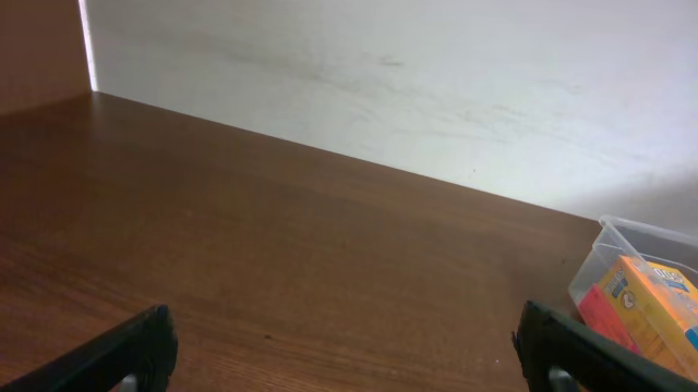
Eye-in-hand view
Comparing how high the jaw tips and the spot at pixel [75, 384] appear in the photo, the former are higher.
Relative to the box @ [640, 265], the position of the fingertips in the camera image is lower.
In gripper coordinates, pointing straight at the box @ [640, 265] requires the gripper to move down.
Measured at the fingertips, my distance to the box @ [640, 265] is 14.1 in.
